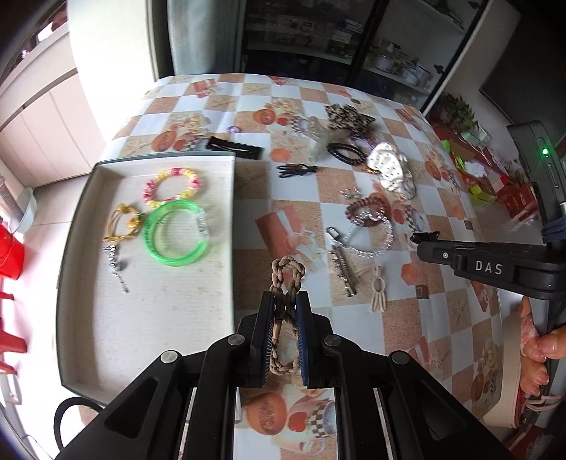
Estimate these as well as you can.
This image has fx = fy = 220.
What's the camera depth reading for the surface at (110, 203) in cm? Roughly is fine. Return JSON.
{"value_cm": 22}

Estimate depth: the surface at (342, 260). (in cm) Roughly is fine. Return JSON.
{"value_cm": 24}

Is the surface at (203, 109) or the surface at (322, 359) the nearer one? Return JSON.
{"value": "surface at (322, 359)"}

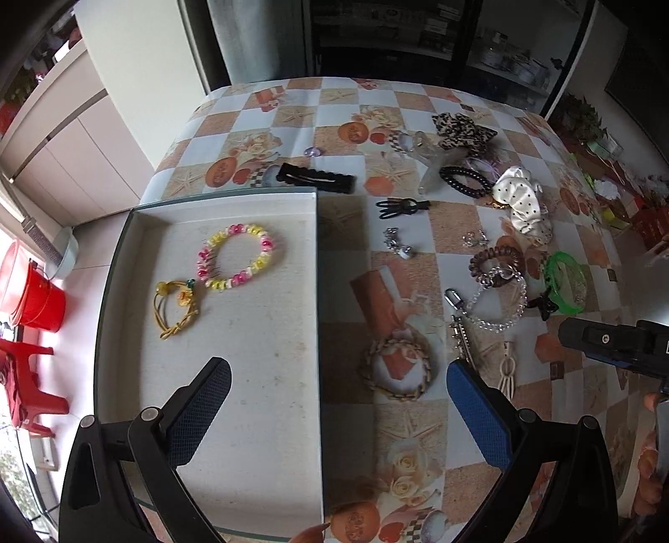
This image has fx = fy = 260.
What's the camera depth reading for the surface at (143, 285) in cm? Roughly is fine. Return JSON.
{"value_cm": 21}

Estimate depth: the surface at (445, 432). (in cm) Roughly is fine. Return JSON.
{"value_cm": 17}

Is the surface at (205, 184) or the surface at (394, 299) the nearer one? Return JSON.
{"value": "surface at (394, 299)"}

